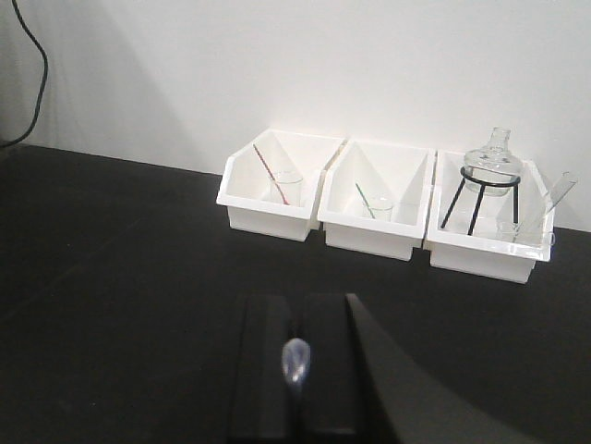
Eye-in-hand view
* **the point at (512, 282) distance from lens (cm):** 63
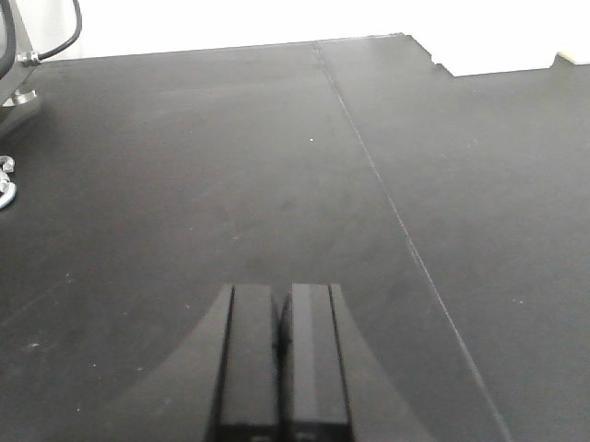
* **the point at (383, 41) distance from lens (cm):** 76
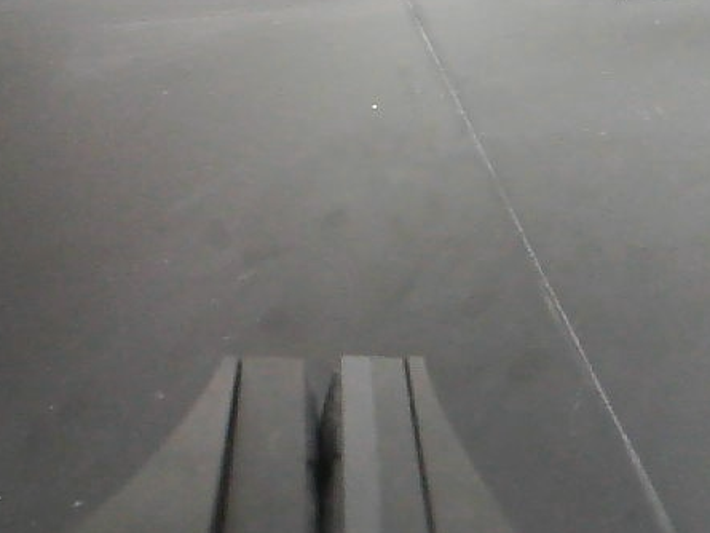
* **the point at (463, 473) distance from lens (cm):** 9
